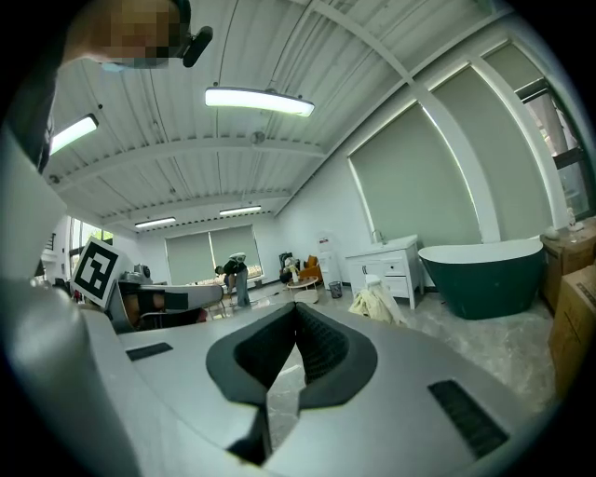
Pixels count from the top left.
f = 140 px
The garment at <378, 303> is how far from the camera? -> It's roughly 16.7 in from the lens.
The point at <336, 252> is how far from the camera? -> It's roughly 117.9 in from the lens.
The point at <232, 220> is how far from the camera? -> It's roughly 192.8 in from the lens.
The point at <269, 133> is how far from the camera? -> It's roughly 73.3 in from the lens.
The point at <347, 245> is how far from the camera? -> It's roughly 105.7 in from the lens.
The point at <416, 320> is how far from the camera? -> It's roughly 41.6 in from the lens.
